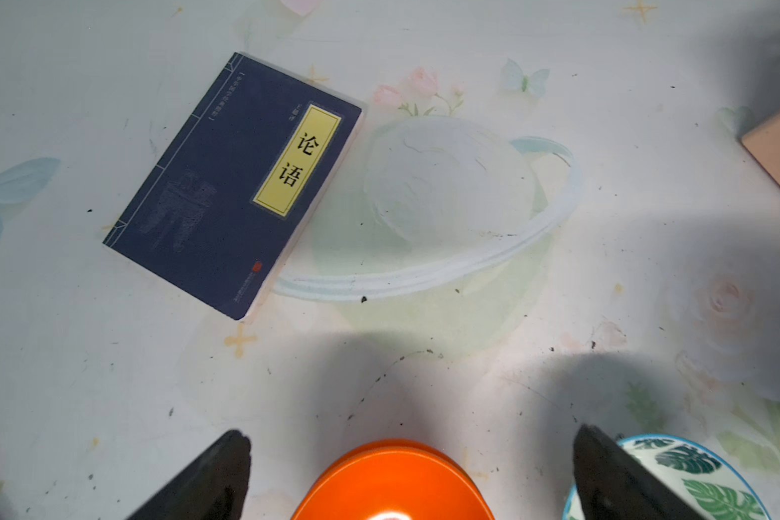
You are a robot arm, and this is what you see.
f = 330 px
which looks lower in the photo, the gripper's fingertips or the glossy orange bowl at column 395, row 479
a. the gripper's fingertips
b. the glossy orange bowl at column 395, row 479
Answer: b. the glossy orange bowl at column 395, row 479
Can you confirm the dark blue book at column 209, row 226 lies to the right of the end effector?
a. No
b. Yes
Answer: a. No
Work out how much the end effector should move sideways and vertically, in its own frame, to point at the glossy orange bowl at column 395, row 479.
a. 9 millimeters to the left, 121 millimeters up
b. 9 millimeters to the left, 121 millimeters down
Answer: b. 9 millimeters to the left, 121 millimeters down
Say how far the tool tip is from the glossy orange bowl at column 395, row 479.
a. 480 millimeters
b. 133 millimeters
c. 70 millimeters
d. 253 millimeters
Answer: b. 133 millimeters
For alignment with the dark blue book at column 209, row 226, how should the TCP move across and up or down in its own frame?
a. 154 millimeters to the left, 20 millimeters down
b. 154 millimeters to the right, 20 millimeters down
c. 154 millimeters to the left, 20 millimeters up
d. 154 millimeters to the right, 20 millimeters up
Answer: a. 154 millimeters to the left, 20 millimeters down
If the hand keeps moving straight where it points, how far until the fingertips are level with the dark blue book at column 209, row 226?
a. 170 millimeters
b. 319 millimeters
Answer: a. 170 millimeters
